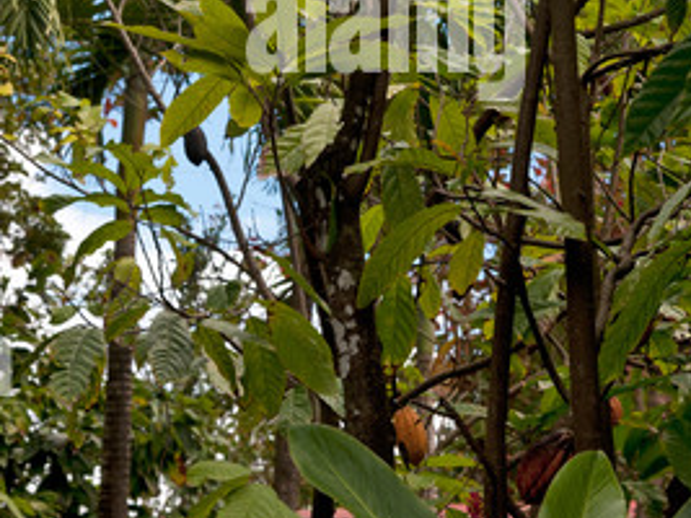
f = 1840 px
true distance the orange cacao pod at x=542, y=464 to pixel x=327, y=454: 3.6 ft
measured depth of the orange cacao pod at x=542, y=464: 12.5 ft
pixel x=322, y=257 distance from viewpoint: 12.7 ft
